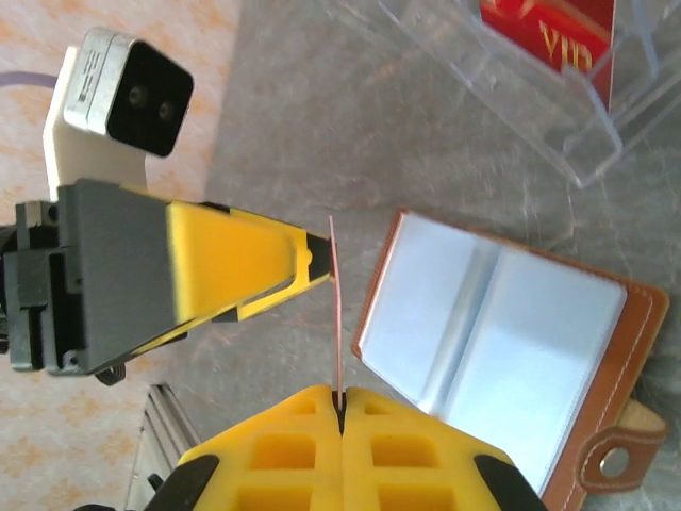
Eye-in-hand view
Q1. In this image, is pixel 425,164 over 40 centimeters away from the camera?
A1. Nope

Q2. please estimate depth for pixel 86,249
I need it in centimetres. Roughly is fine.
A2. Around 13 centimeters

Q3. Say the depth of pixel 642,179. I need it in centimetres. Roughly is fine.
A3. Around 17 centimeters

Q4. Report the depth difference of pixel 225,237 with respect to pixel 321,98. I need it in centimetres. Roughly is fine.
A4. Around -26 centimeters

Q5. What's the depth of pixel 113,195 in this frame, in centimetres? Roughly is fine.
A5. Around 12 centimeters

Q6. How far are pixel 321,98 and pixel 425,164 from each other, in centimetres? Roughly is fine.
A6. Around 16 centimeters

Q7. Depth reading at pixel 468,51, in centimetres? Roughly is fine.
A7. Around 25 centimeters

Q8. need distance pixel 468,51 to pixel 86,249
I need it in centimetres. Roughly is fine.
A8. Around 23 centimeters

